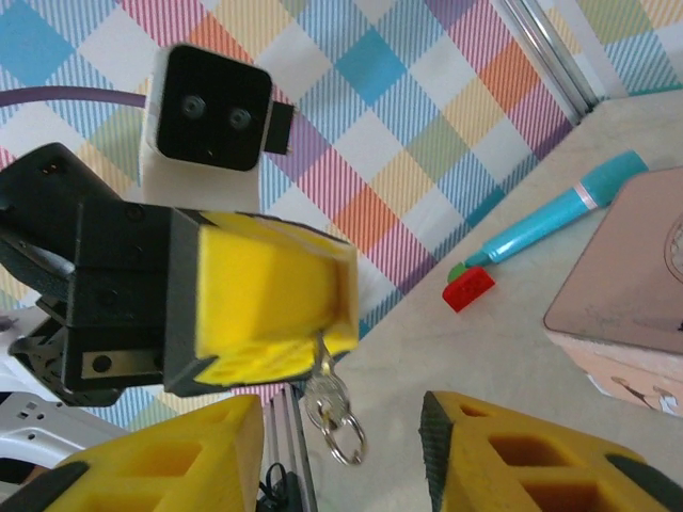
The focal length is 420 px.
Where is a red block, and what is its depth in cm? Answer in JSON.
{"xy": [475, 282], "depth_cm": 54.3}
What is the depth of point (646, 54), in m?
0.59
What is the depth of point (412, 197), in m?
0.73
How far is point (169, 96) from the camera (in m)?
0.15
